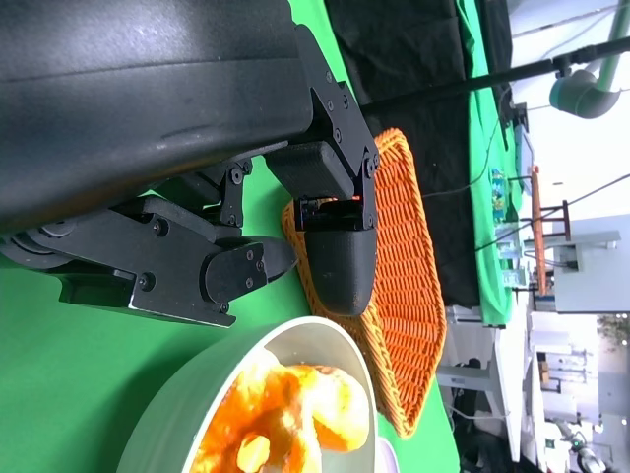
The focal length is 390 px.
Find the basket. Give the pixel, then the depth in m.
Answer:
(404, 297), 0.507 m

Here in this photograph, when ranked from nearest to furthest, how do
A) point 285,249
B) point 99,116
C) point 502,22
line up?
point 99,116 < point 285,249 < point 502,22

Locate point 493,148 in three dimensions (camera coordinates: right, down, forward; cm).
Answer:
(42.3, -22.0, 95.6)

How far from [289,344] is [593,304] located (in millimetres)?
1292

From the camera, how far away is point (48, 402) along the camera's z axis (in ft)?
0.643

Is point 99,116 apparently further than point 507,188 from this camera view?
No

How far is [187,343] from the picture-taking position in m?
0.272

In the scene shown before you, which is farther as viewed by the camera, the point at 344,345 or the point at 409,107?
the point at 409,107

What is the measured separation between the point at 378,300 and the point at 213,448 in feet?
1.147

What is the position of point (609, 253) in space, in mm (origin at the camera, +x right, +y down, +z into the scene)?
(963, 55, 1287)

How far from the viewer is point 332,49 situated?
466mm

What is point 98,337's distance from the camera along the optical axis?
0.220 m

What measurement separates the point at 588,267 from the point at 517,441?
2.133 ft

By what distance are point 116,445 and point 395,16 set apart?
2.705ft

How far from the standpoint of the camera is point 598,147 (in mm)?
1630

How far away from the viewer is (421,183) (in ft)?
3.079

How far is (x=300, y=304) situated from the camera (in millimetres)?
389

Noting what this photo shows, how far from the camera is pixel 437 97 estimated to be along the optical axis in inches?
31.61
